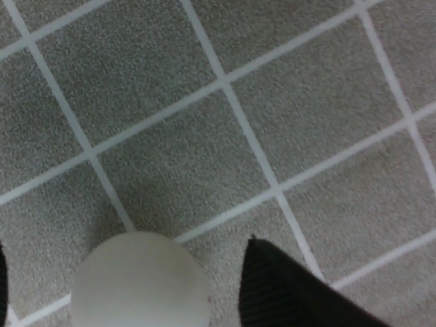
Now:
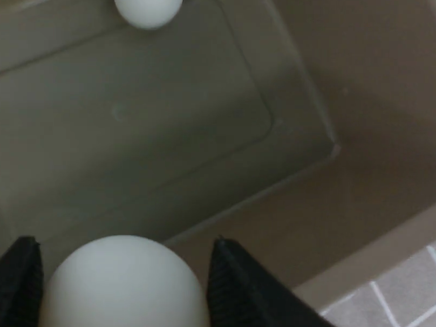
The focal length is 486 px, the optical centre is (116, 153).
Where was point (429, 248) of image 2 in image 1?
out of view
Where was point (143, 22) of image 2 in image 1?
out of view
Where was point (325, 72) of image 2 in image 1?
out of view
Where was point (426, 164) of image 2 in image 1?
out of view
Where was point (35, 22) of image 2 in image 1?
out of view
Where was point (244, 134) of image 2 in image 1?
out of view
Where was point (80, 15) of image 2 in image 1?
out of view
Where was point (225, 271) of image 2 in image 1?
on the gripper
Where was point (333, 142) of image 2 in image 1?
out of view
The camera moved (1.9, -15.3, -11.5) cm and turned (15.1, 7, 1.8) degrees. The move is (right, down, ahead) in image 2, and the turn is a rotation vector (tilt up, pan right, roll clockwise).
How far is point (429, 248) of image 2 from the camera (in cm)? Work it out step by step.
Same point in image 1: out of view, so can't triangulate
Depth by eye ≈ 31.5 cm
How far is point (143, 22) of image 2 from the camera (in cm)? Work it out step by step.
Same point in image 1: out of view, so can't triangulate
Depth by eye ≈ 28.4 cm
